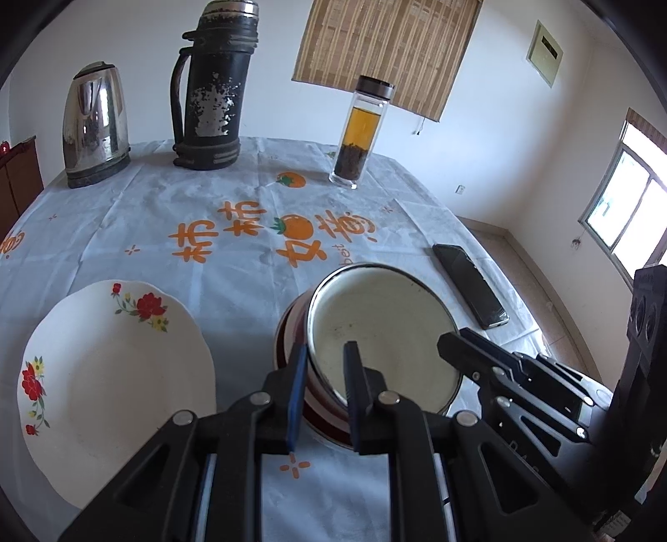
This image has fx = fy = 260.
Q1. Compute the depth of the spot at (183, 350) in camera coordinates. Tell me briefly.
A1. It's about 14.6cm away.

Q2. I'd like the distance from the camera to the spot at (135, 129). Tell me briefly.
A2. Roughly 110.4cm.

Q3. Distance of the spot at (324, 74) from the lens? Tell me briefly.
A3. Maybe 123.9cm.

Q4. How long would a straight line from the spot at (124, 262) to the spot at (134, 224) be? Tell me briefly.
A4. 7.3cm or so.

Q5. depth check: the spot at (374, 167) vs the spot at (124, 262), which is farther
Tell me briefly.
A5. I'd go with the spot at (374, 167).

